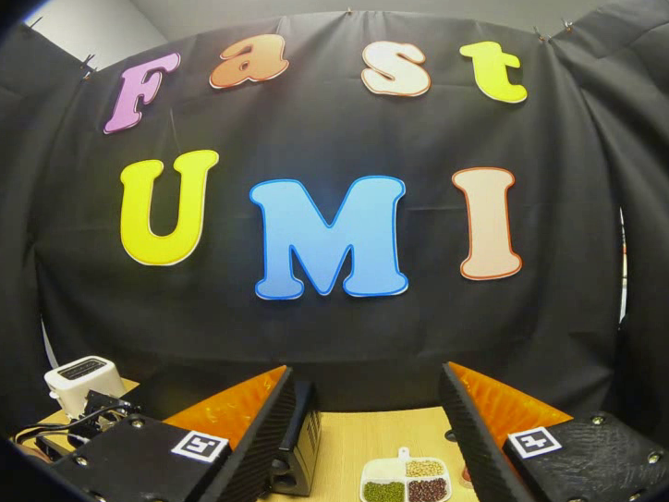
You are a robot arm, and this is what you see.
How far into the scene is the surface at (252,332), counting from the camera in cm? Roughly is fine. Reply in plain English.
In camera coordinates, the surface at (252,332) has a depth of 64 cm.
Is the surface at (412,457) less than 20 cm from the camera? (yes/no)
No
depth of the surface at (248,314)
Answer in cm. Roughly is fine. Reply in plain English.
The surface at (248,314) is at a depth of 64 cm.
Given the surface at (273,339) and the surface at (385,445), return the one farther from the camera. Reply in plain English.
Comparing how far the surface at (273,339) and the surface at (385,445) are from the camera, the farther is the surface at (273,339).
